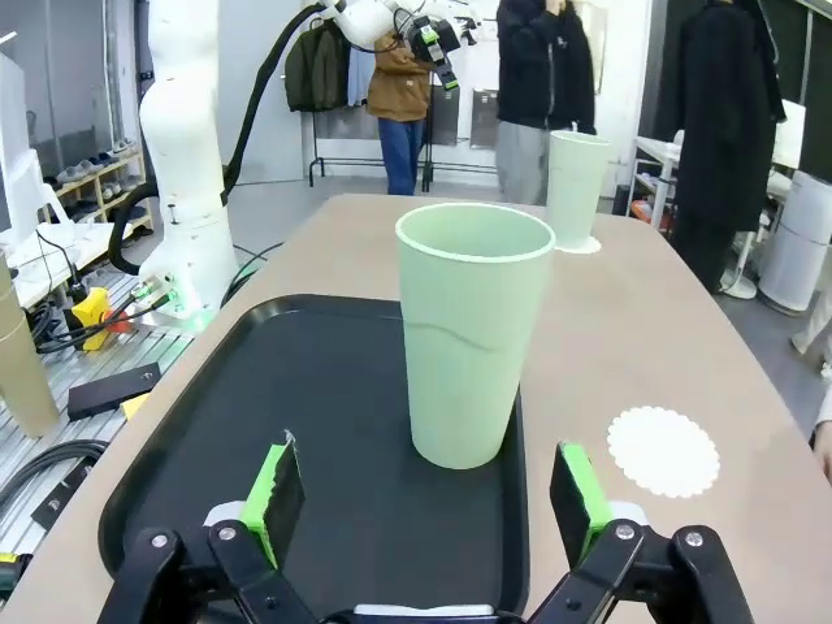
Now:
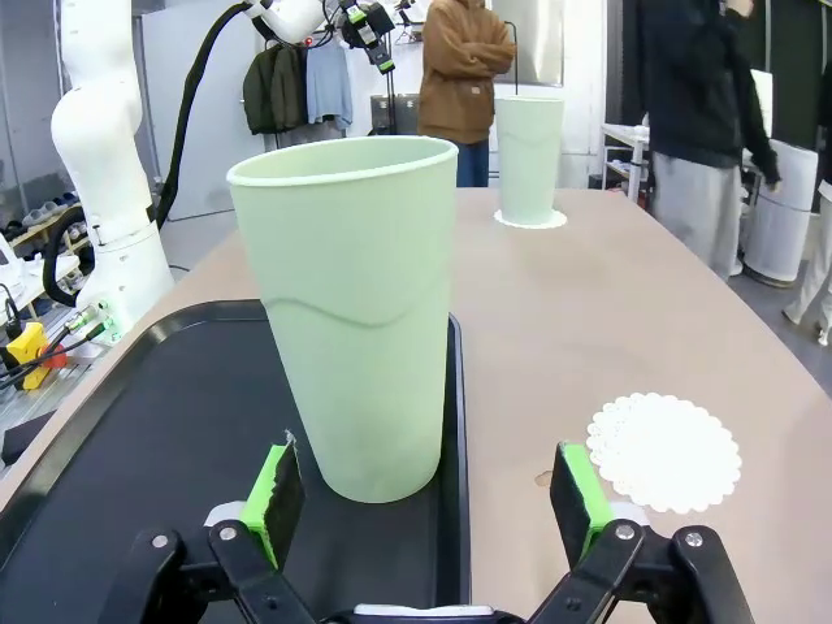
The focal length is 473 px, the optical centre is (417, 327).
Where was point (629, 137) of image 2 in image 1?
[660, 153]
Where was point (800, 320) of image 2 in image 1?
[805, 350]
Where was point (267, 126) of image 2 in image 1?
[305, 104]
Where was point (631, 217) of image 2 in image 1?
[657, 251]
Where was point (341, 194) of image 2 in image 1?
[492, 270]
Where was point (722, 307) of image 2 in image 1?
[723, 342]
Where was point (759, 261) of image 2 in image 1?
[773, 288]
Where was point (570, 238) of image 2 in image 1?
[603, 266]
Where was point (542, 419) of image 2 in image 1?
[575, 418]
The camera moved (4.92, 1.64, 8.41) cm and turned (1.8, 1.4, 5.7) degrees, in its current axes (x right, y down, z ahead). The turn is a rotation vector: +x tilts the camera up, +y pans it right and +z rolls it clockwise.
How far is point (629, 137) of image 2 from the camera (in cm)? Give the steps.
Match in image 1: (660, 153)
Lens distortion: too large to triangulate
Depth: about 260.2 cm
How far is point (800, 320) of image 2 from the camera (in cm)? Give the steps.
Match in image 1: (805, 350)
Lens distortion: too large to triangulate
Depth: about 197.3 cm
